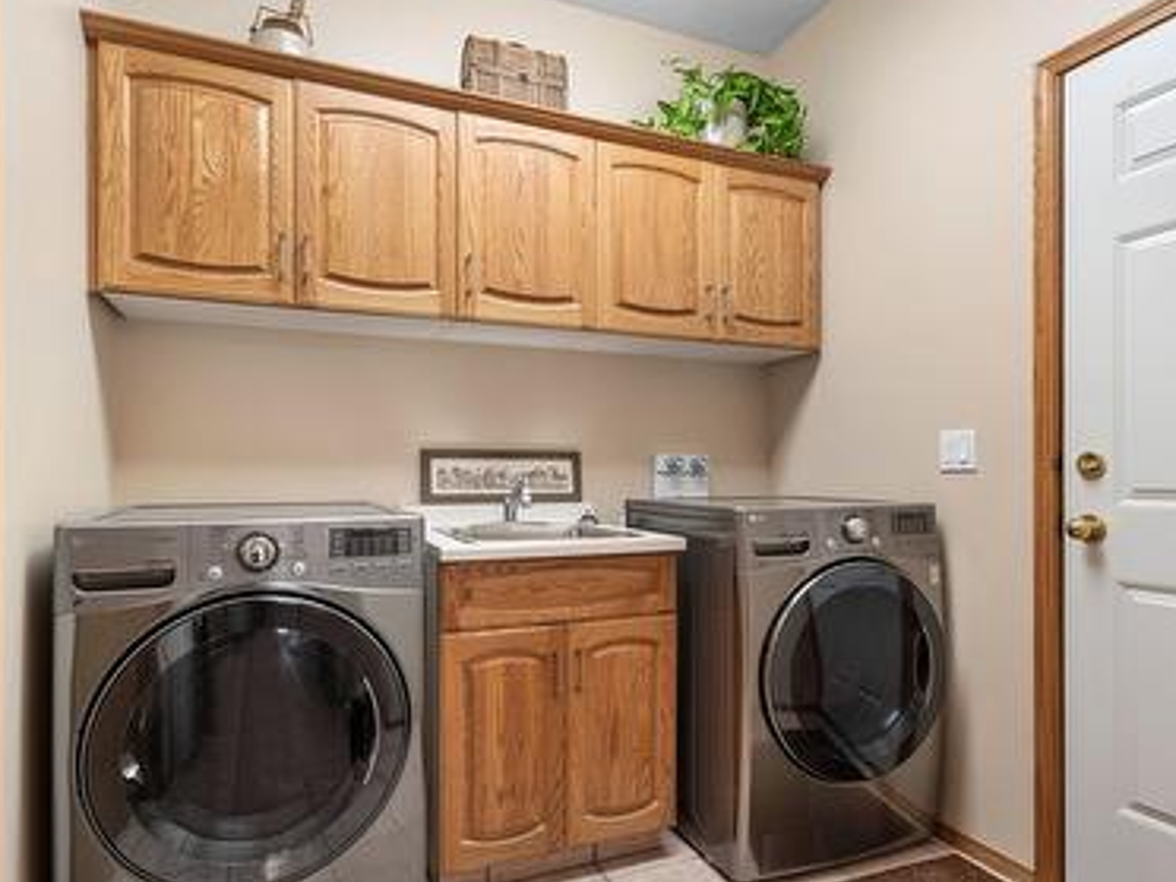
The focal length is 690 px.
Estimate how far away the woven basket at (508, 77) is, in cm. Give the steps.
Endpoints: (460, 61), (569, 82)
Real span ≈ 33.6 cm
Apparent span = √((569 - 460)² + (82 - 61)²) = 111 px
Distance = focal length · real span / apparent span = 690 · 33.6 / 111 = 208.9 cm
